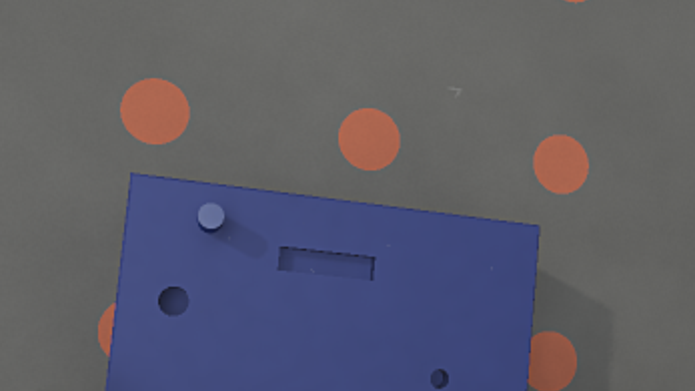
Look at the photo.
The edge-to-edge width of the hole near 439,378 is 4 mm.
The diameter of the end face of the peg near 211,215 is 5 mm.
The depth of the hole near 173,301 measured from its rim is 6 mm.
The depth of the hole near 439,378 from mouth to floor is 4 mm.
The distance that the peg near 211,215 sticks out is 9 mm.
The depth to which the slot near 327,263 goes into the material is 3 mm.
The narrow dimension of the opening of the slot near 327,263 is 5 mm.
